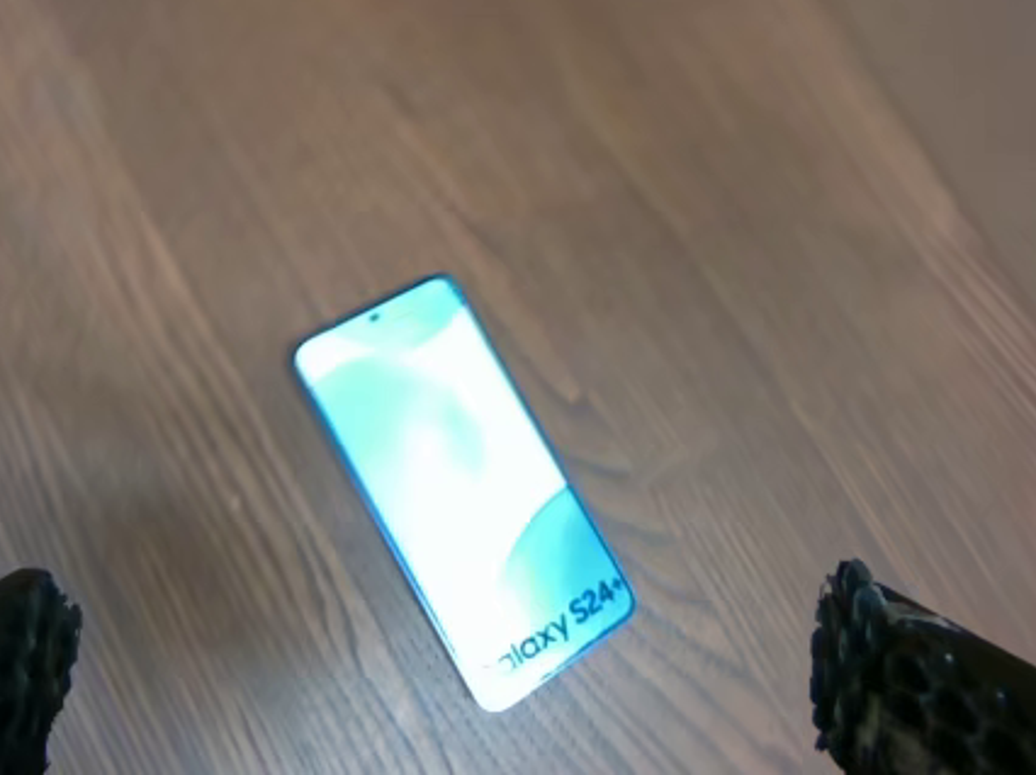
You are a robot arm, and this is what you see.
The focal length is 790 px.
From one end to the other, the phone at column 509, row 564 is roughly 0.159 metres.
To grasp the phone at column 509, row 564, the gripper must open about 0.076 metres.
